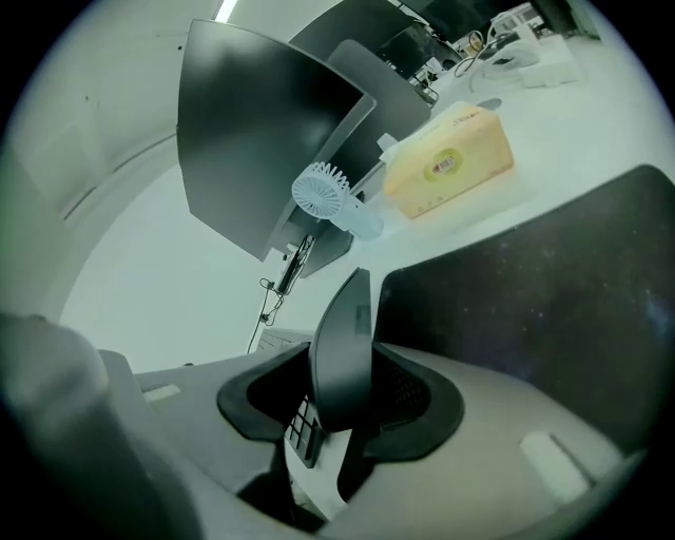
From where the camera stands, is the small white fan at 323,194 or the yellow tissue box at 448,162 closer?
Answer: yellow tissue box
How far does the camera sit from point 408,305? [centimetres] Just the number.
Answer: 12.1
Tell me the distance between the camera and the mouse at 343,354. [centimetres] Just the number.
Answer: 8.6
